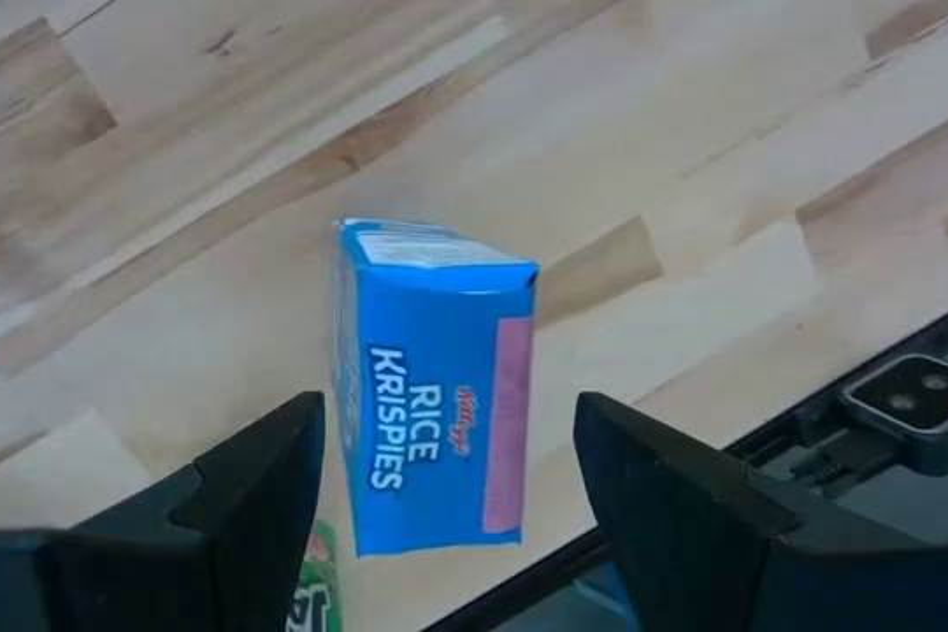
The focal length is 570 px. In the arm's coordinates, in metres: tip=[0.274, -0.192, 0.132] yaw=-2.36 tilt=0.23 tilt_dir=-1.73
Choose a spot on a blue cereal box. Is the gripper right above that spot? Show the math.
Blue cereal box: pixel (434, 295)
Going straight down, the gripper lands at: (437, 390)
Error right in the image ≈ 0.000 m
Error up in the image ≈ 0.021 m
Image right, in the arm's axes = (cos(yaw), sin(yaw)) = (cos(-2.36), sin(-2.36)) = (-0.710, -0.704)
Image up, in the arm's axes = (-sin(yaw), cos(yaw)) = (0.704, -0.710)
Move = error right * image right + error up * image up = 0.000 * (-0.710, -0.704) + 0.021 * (0.704, -0.710) = (0.015, -0.015) m
New position = tip + move = (0.274, -0.192) + (0.015, -0.015) = (0.289, -0.207) m
Length of the move = sqrt(0.015^2 + (-0.015)^2) = 0.021 m
Lined up (within 0.02 m)? 0.021 >= 0.02, so no
